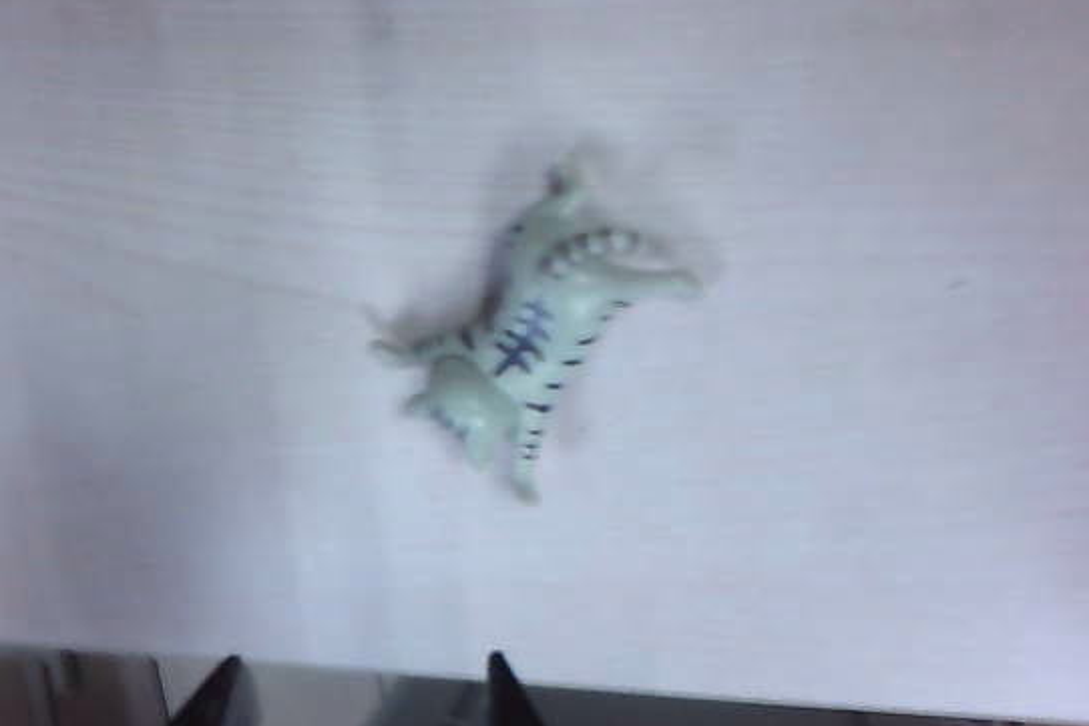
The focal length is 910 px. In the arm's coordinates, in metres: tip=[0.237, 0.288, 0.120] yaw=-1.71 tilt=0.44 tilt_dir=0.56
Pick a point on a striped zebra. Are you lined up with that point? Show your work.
Striped zebra: at (527, 344)
Going straight down, the gripper lands at: (546, 415)
Offset right in the image ≈ -0.002 m
Offset up in the image ≈ 0.017 m
Image right, in the arm's axes = (cos(yaw), sin(yaw)) = (cos(-1.71), sin(-1.71)) = (-0.139, -0.990)
Image up, in the arm's axes = (-sin(yaw), cos(yaw)) = (0.990, -0.139)
Move = offset right * image right + offset up * image up = -0.002 * (-0.139, -0.990) + 0.017 * (0.990, -0.139) = (0.017, 0.000) m
Target = tip + move = (0.237, 0.288) + (0.017, 0.000) = (0.254, 0.288) m
Distance to move = sqrt(0.017^2 + 0.000^2) = 0.017 m
Lined up (within 0.02 m)? 0.017 < 0.02, so yes
